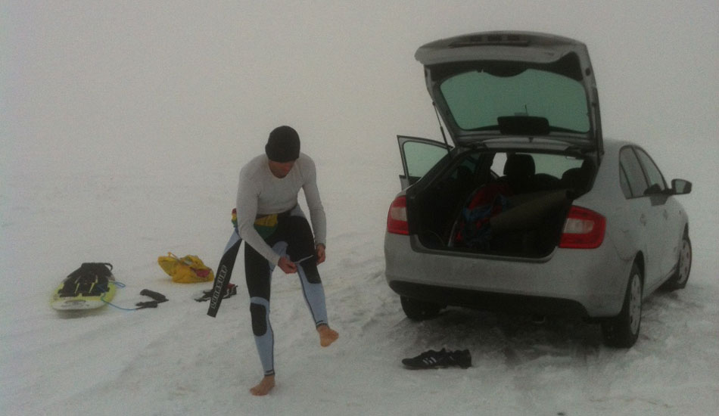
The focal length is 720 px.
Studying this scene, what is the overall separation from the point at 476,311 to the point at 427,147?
156cm

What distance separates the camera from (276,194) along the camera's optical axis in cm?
485

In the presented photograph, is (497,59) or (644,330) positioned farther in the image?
(644,330)

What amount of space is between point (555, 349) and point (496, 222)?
105 centimetres

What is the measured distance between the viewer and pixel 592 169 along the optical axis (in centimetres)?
539

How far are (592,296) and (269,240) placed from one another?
2.22 m

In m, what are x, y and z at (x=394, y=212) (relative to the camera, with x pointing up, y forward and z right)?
(-0.04, 5.52, 0.27)

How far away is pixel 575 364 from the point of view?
512 centimetres

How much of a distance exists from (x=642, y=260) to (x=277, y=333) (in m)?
2.97

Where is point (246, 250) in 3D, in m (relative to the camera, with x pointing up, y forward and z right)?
(-0.29, 4.92, -0.77)

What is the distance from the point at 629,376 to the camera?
4.84 meters

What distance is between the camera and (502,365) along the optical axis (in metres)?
5.14

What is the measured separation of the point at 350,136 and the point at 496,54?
72.3 ft

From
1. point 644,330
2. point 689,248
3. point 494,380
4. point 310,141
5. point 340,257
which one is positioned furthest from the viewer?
point 310,141

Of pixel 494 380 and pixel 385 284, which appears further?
pixel 385 284

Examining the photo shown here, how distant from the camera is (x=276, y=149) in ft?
14.8

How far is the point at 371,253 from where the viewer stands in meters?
9.42

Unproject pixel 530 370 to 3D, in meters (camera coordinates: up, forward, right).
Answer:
(-1.13, 5.04, 1.20)

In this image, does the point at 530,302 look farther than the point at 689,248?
No

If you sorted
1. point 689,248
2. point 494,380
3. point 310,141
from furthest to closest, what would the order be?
point 310,141
point 689,248
point 494,380

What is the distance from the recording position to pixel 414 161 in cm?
647

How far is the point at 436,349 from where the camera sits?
5.57 metres

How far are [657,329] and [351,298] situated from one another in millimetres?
2776
